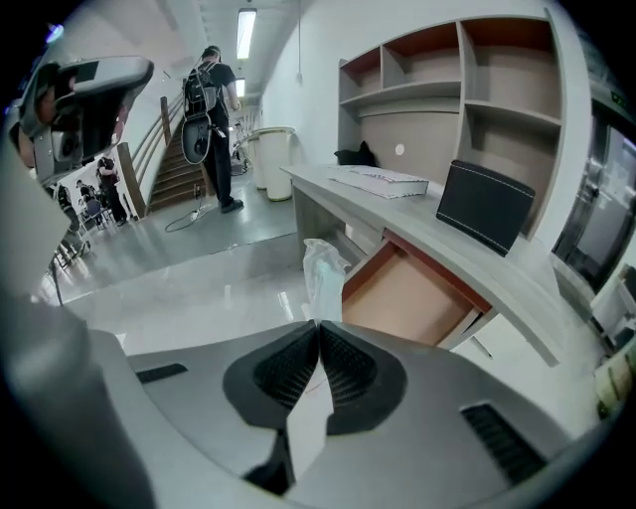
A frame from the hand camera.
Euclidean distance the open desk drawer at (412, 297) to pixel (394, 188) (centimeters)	21
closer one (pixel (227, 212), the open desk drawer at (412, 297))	open desk drawer at (412, 297)
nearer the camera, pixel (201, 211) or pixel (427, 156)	pixel (427, 156)
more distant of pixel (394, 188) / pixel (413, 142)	pixel (413, 142)
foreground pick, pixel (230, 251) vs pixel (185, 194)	pixel (230, 251)
